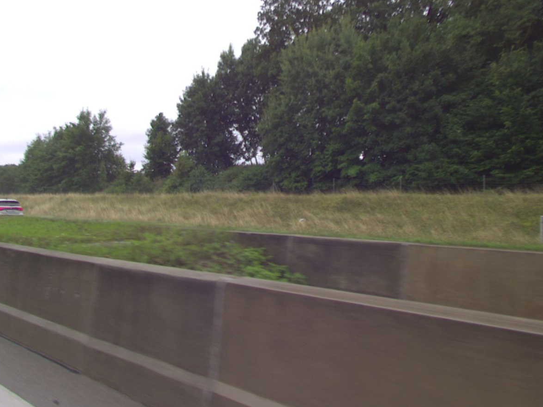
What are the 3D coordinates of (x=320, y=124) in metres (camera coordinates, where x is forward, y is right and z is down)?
(45.44, 4.74, -7.54)

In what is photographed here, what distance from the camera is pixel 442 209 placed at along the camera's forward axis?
2682 cm

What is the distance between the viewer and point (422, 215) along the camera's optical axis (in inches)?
1071

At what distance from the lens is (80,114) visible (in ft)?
238

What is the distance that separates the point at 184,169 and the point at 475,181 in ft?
114

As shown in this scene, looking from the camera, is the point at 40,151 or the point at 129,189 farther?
the point at 40,151

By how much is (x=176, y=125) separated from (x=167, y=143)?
5933mm

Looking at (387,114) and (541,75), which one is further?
(387,114)

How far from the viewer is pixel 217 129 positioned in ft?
213

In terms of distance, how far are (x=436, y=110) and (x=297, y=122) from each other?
13.0 metres

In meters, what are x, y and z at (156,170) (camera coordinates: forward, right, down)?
(67.31, -17.15, -4.83)

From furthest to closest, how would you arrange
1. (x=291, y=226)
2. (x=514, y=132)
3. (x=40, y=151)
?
(x=40, y=151)
(x=514, y=132)
(x=291, y=226)

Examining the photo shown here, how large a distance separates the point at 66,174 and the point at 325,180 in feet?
159

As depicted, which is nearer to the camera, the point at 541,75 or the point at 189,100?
the point at 541,75

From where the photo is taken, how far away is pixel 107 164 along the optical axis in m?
75.5

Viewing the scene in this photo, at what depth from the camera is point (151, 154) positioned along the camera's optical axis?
66488mm

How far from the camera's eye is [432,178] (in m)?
36.8

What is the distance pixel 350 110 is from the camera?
132 feet

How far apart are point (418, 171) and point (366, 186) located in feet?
15.3

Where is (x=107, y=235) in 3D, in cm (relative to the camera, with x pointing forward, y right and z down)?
(715, -261, 49)

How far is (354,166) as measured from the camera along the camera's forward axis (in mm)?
42808

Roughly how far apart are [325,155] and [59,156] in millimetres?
49488

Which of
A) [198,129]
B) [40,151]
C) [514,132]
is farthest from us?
[40,151]
